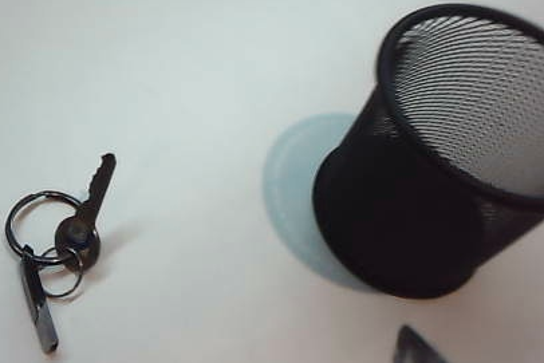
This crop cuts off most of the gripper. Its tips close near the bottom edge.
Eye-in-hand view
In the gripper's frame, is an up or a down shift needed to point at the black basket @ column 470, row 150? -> It's down in the gripper's frame.
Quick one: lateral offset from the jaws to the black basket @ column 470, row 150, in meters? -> Just about 0.124 meters right.
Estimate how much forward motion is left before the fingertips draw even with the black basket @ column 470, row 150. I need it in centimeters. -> Looks like 16.9 centimeters.
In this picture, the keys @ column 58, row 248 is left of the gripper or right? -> Left!
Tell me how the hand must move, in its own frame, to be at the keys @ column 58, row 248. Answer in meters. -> You'd move 0.057 meters left, 0.097 meters down and 0.128 meters forward.
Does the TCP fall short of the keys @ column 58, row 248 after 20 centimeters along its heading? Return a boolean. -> False
